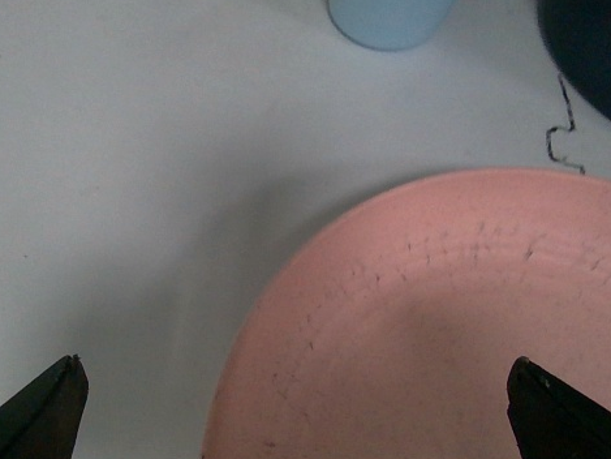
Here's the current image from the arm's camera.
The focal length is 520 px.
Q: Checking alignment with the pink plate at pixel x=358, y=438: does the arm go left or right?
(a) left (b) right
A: (b)
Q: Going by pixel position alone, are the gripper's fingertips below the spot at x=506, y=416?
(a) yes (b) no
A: (b)
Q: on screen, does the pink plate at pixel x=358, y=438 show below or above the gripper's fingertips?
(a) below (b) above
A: (a)
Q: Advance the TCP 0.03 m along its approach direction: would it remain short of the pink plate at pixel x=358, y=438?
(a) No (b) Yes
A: (b)
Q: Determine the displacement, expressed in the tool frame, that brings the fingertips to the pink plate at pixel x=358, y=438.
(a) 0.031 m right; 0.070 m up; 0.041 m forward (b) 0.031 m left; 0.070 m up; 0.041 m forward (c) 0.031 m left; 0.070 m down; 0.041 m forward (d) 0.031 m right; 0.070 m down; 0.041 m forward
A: (d)
